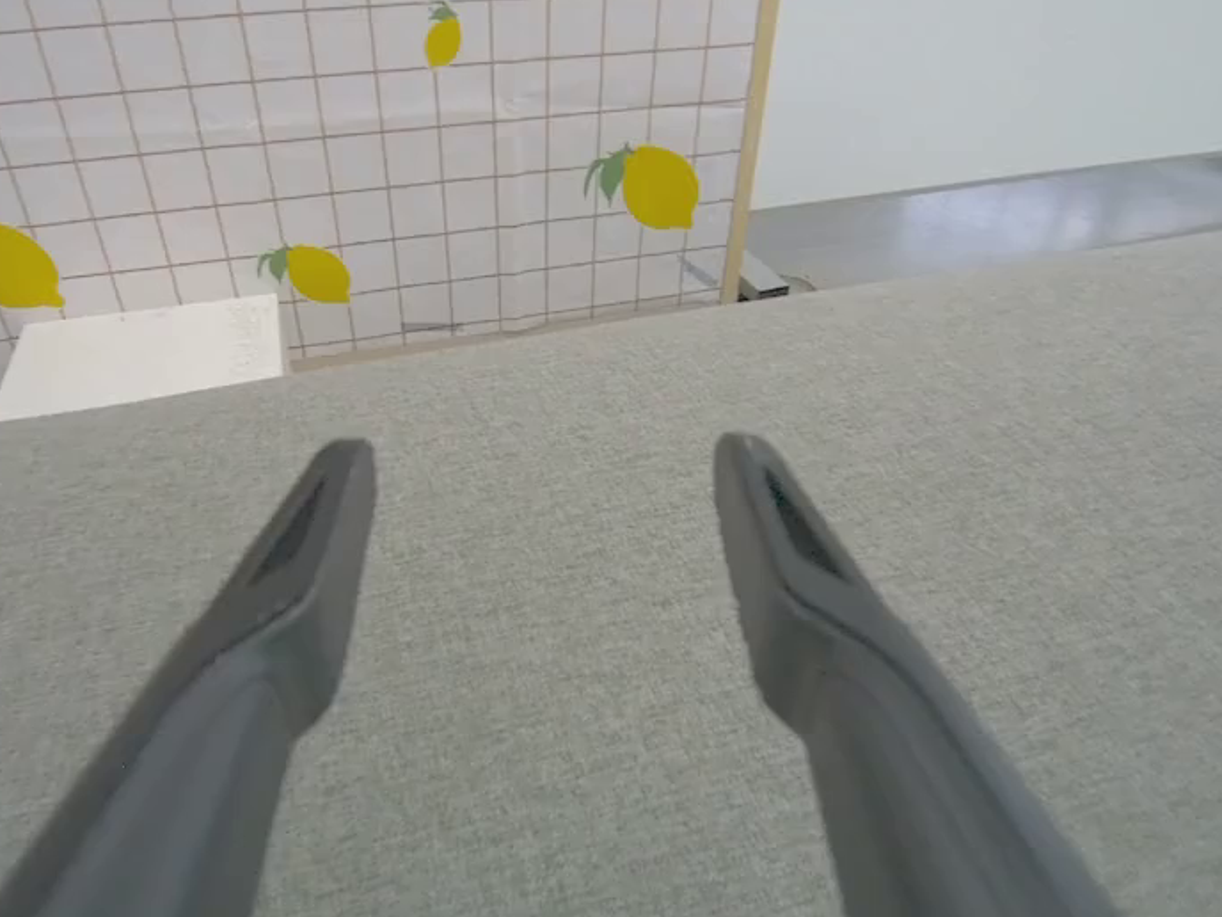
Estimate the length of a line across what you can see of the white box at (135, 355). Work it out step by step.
Physical span ≈ 22.8 cm
Edge pixels: (3, 374), (283, 336)
Apparent span = sqrt((283 - 3)^2 + (374 - 336)^2) = 283 px
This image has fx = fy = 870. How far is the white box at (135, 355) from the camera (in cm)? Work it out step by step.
Depth = focal length * physical span / apparent span = 870 * 22.8 / 283 = 70.1 cm
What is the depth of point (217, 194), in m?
0.732
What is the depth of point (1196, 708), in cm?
17.8
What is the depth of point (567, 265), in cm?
86.0
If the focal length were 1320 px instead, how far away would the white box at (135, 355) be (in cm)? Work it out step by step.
Depth = focal length * physical span / apparent span = 1320 * 22.8 / 283 = 106.3 cm
